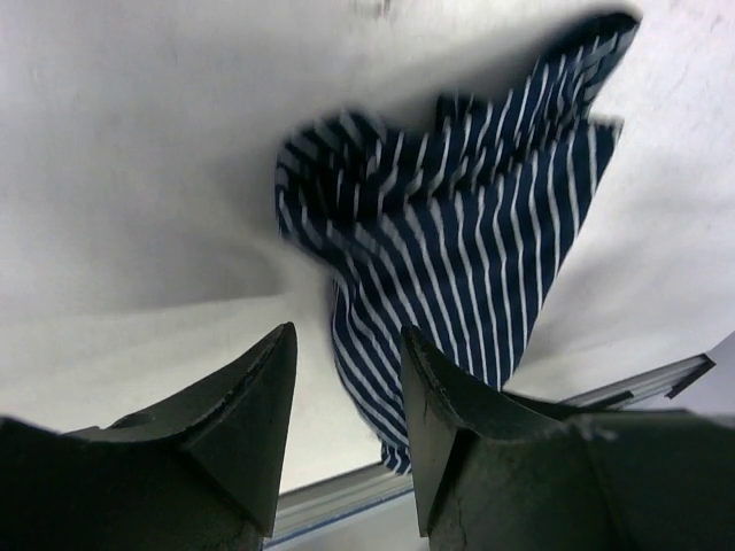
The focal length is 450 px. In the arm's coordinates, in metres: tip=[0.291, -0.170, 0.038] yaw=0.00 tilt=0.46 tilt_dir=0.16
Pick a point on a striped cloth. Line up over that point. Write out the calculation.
Striped cloth: at (445, 229)
Spot straight below the gripper: (319, 278)
Gap right in the image ≈ 0.039 m
Gap up in the image ≈ 0.023 m
Image right, in the arm's axes = (cos(yaw), sin(yaw)) = (cos(0.00), sin(0.00)) = (1.000, 0.000)
Image up, in the arm's axes = (-sin(yaw), cos(yaw)) = (0.000, 1.000)
Move = gap right × image right + gap up × image up = 0.039 × (1.000, 0.000) + 0.023 × (0.000, 1.000) = (0.039, 0.023) m
New position = tip + move = (0.291, -0.170) + (0.039, 0.023) = (0.330, -0.147) m
Length of the move = √(0.039² + 0.023²) = 0.045 m
Lined up before the move (within 0.02 m)? 0.045 ≥ 0.02, so no
